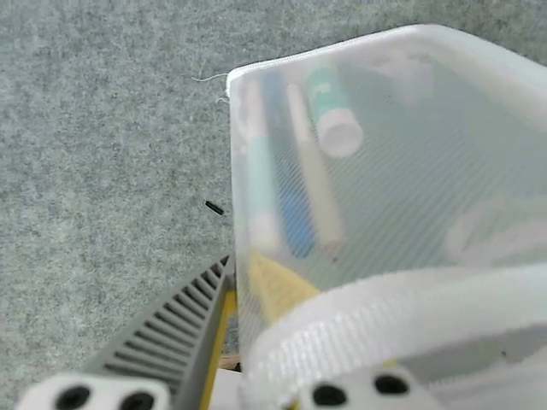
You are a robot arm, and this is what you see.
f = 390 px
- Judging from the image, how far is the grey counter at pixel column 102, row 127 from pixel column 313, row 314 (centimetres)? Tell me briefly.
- Straight line: 20.2 cm.
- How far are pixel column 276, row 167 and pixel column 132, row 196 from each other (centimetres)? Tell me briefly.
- I'd say 11.6 cm.
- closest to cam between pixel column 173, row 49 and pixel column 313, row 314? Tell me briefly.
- That's pixel column 313, row 314.
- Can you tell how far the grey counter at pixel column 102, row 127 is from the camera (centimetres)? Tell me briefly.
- About 23.7 cm from the camera.
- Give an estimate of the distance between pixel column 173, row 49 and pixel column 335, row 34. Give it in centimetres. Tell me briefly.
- 9.9 cm or so.
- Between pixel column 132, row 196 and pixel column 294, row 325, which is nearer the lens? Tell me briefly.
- Pixel column 294, row 325 is the nearer one.
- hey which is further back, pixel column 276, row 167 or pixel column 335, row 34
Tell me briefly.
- Pixel column 335, row 34 is the farther one.
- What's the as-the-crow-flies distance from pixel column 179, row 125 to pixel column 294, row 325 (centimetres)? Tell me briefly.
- Estimated: 18.5 cm.
